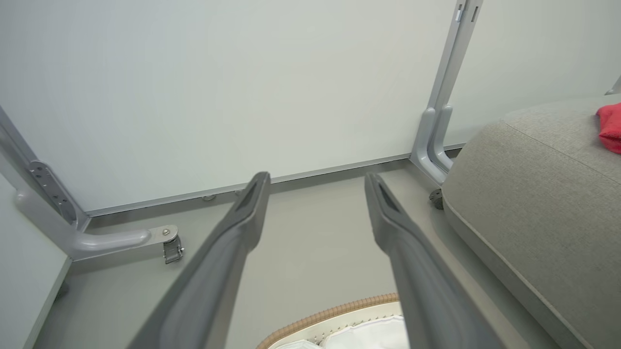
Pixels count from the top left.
How far away from the viewer does the spot at (398, 144) sit (millimeters)? Number only.
Answer:
745
Estimate the true distance between the spot at (423, 224) and the spot at (120, 104). (in millimeters) Number only.
Answer:
759
Which sits in front relative to the camera, the spot at (516, 127) or the spot at (411, 124)?
Answer:
spot at (516, 127)
Which of the spot at (120, 104) and the spot at (299, 122) is at the front, depth-wise?
Answer:
spot at (120, 104)
I'd like the distance from the camera to the spot at (423, 224). (in millimeters) Number only.
Answer:
640
